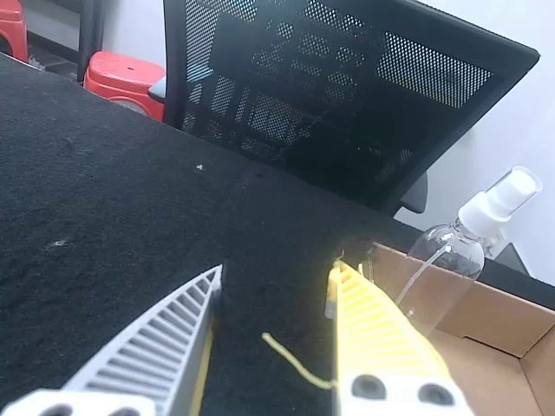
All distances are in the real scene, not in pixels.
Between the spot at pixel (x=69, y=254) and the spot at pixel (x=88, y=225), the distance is 31 millimeters.
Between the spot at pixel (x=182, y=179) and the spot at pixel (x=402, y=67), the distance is 304 millimeters.
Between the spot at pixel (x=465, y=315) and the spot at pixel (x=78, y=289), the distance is 279 millimeters.
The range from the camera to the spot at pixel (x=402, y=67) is 481 millimeters.
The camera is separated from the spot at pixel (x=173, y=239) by 303 millimeters.
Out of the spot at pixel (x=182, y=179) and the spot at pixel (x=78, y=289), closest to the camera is the spot at pixel (x=78, y=289).
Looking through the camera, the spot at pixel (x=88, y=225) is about 287 millimeters away.
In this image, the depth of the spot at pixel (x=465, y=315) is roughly 306 millimeters.
